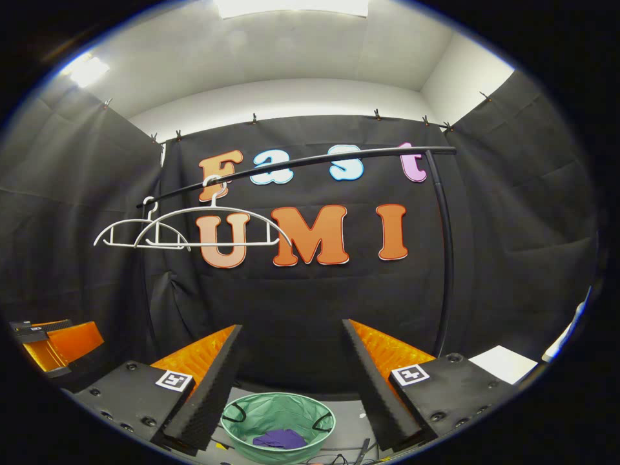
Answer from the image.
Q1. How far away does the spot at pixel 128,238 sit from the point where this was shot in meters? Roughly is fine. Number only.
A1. 0.74

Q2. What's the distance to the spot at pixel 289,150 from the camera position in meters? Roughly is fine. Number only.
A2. 1.08

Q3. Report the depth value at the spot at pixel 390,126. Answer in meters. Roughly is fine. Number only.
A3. 1.08

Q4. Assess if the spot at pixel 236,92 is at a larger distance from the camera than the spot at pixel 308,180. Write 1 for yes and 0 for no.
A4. 1

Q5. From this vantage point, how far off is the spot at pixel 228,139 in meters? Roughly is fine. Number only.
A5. 1.10

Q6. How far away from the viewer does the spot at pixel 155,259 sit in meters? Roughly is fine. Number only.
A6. 0.97

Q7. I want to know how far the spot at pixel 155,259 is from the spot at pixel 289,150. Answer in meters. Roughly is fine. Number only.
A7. 1.07

